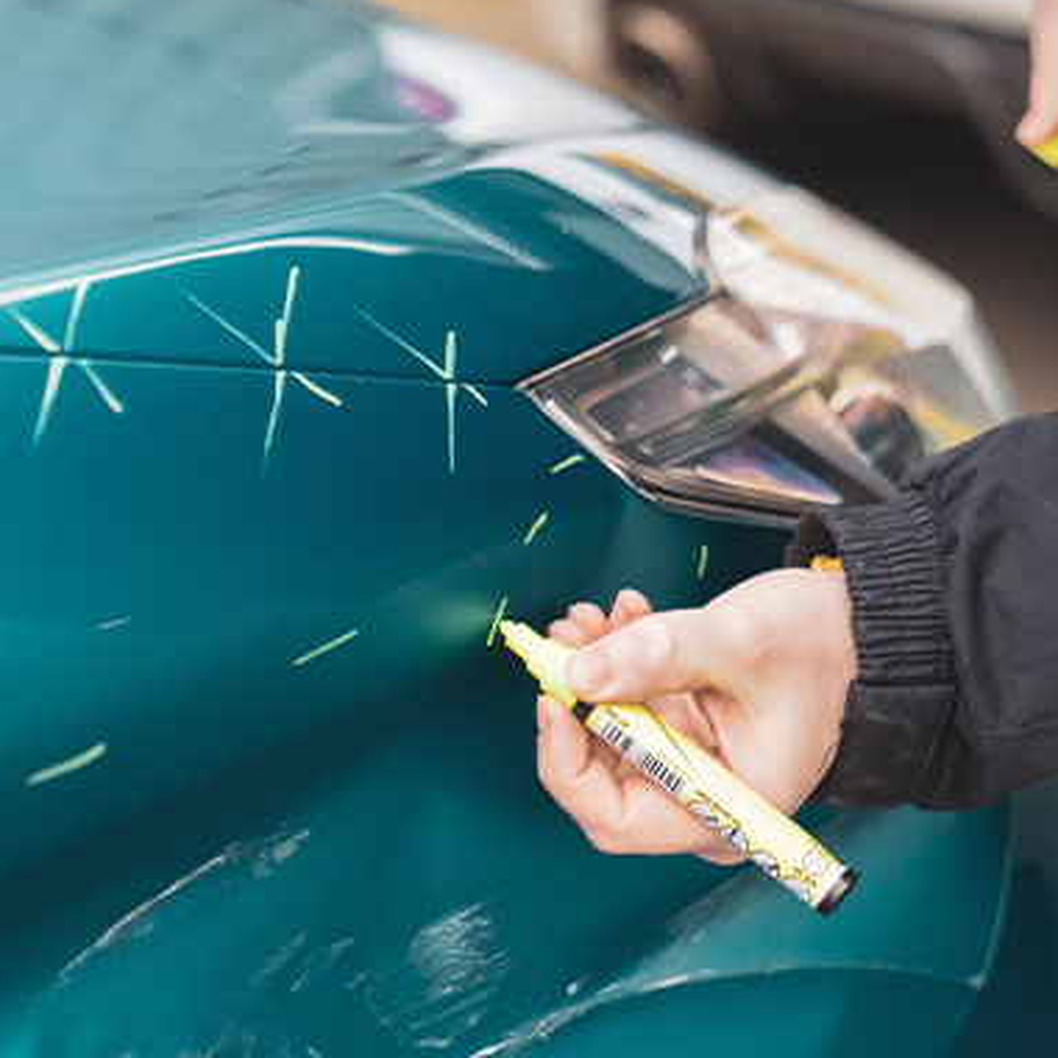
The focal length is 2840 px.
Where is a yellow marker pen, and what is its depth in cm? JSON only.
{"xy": [694, 780], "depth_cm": 98.0}
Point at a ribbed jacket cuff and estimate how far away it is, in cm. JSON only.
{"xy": [889, 647], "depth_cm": 100.4}
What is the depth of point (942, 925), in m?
1.099
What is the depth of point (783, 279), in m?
1.188
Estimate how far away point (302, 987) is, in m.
0.956
